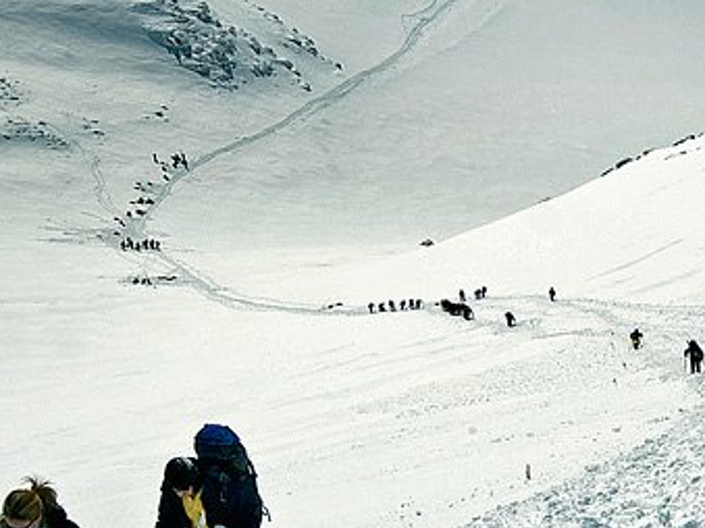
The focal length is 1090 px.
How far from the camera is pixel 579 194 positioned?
61.7 m

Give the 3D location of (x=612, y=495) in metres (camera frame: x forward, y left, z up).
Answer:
(11.94, -2.88, -2.56)

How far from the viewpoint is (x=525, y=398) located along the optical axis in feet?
79.3

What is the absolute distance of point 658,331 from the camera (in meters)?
30.3

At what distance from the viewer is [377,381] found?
29.8 metres

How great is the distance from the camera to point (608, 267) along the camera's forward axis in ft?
143

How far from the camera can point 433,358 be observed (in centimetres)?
3211

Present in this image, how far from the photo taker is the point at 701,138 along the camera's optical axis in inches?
2516

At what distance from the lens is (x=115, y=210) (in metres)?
77.6

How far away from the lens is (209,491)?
9.22 m
